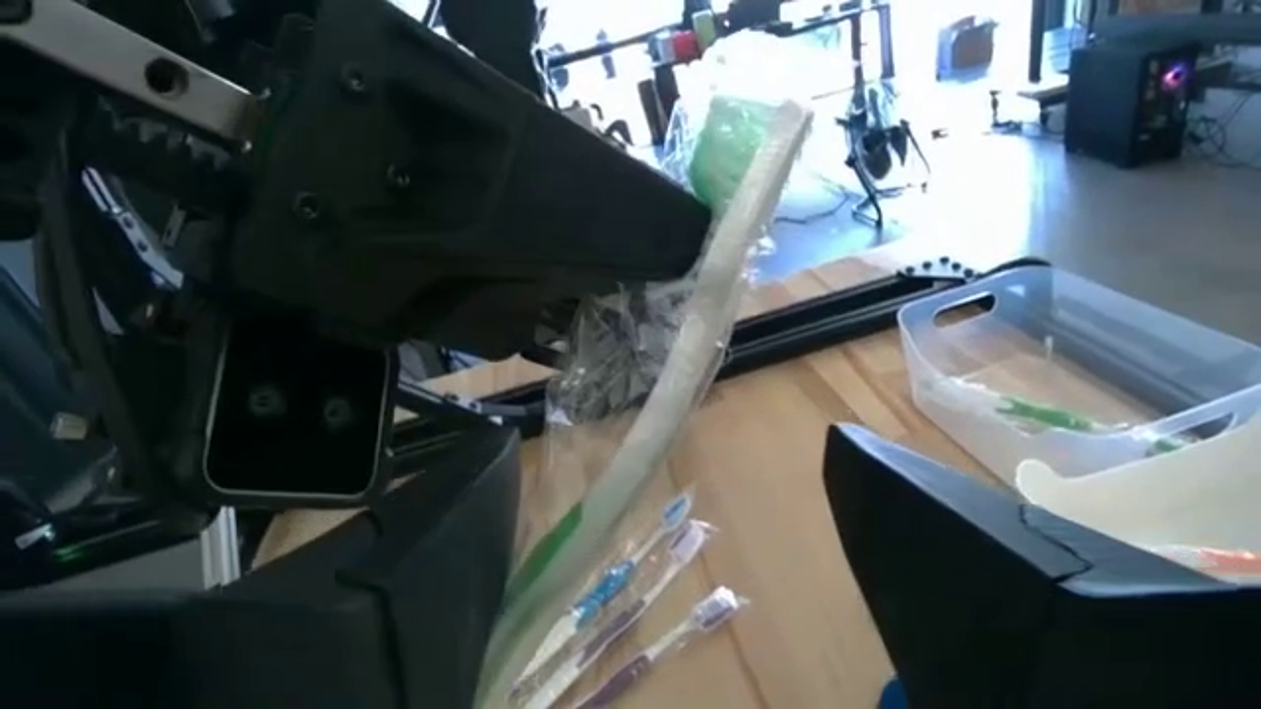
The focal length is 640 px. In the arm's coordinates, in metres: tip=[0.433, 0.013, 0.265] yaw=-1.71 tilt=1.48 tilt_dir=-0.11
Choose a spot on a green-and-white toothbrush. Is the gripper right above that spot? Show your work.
Green-and-white toothbrush: at (688, 337)
Going straight down, the gripper lands: below the picture
Gap right in the picture ≈ 0.006 m
Gap up in the picture ≈ -0.006 m (measured in the arm's xy plane; from this camera angle, the point appears above the landing spot)
Picture right, in the arm's axes = (cos(yaw), sin(yaw)) = (cos(-1.71), sin(-1.71)) = (-0.139, -0.990)
Picture up, in the arm's axes = (-sin(yaw), cos(yaw)) = (0.990, -0.139)
Move = gap right · picture right + gap up · picture up = 0.006 · (-0.139, -0.990) + (-0.006) · (0.990, -0.139) = (-0.007, -0.005) m
New position = tip + move = (0.433, 0.013) + (-0.007, -0.005) = (0.426, 0.008) m
Length of the move = √((-0.007)² + (-0.005)²) = 0.009 m
Lined up (within 0.02 m)? 0.009 < 0.02, so yes
